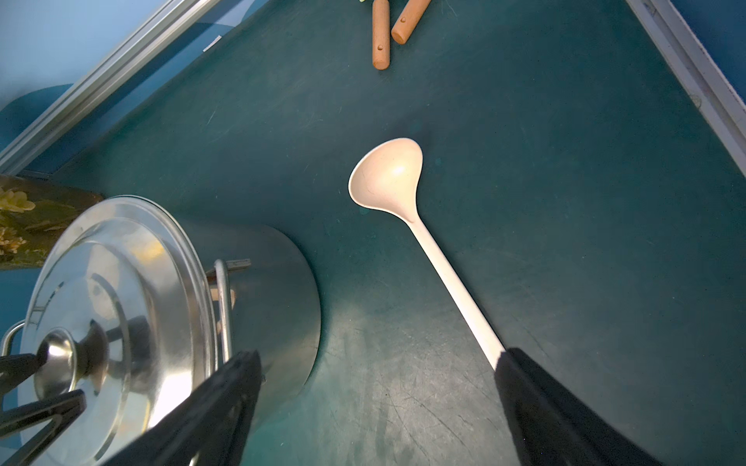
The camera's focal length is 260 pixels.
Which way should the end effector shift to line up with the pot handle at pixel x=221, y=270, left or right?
Left.
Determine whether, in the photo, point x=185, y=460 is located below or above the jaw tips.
Below.
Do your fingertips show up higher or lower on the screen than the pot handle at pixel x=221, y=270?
Lower.
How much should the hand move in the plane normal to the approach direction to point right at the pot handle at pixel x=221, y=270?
12.7cm to the left, 3.8cm down.
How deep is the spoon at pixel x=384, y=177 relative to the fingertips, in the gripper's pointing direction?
23.2cm.
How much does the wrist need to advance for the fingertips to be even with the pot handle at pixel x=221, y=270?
10.9cm.
